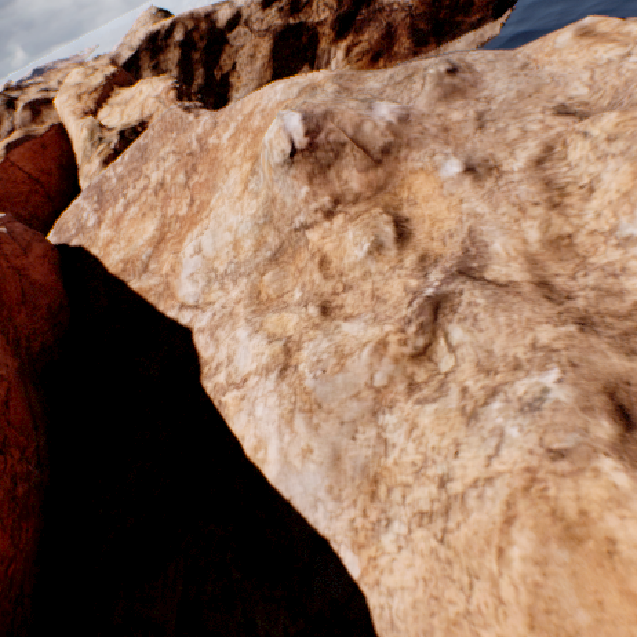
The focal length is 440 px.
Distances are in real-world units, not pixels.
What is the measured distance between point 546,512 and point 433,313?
15.1 feet

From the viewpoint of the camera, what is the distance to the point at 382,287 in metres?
11.9

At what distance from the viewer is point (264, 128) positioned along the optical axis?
16964 millimetres

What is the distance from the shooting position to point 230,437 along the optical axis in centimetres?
1139

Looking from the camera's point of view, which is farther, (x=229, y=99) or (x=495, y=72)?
(x=229, y=99)

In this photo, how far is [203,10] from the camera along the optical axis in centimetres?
3930

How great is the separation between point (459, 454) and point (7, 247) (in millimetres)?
17475

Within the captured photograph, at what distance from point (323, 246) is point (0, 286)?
11.3 meters

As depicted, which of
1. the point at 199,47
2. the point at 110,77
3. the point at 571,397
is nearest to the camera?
the point at 571,397

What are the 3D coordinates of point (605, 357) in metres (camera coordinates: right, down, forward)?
(5.17, 0.71, 8.48)

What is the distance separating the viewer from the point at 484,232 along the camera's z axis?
38.1 ft

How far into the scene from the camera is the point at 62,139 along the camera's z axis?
31.0m

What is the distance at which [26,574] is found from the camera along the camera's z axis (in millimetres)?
10231

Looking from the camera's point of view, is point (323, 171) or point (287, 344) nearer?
point (287, 344)

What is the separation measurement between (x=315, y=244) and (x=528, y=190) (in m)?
5.96

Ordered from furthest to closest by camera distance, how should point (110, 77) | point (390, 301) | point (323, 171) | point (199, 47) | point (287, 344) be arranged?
point (199, 47) > point (110, 77) > point (323, 171) > point (287, 344) > point (390, 301)

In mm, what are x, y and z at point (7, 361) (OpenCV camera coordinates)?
(-9461, 1317, 12671)

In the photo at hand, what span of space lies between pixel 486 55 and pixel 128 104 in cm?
2570

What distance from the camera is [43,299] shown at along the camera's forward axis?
17.3 metres

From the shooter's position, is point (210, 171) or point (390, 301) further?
point (210, 171)

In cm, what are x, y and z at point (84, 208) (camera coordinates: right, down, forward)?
(-1150, -537, 2068)

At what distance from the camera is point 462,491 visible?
7930 mm

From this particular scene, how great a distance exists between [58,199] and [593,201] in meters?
32.3
